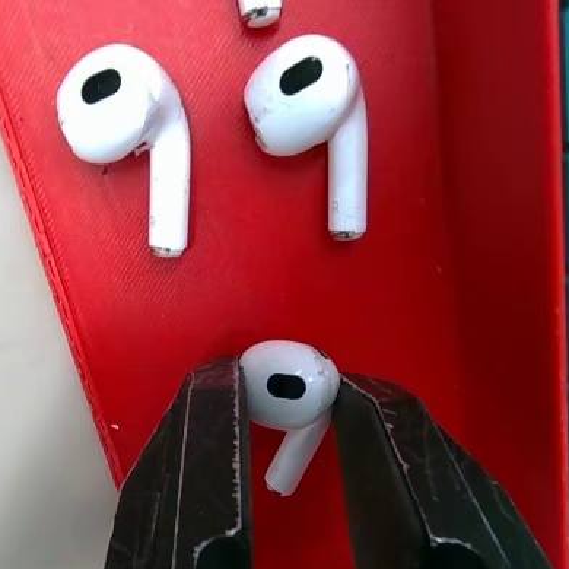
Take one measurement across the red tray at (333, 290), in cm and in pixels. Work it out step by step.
Real size: about 7.7 cm
Edges: (53, 290), (563, 290)
Size in pixels = 563 - 53 = 510 px
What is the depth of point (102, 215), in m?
0.094
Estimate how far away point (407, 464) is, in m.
0.070
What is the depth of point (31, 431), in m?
0.107
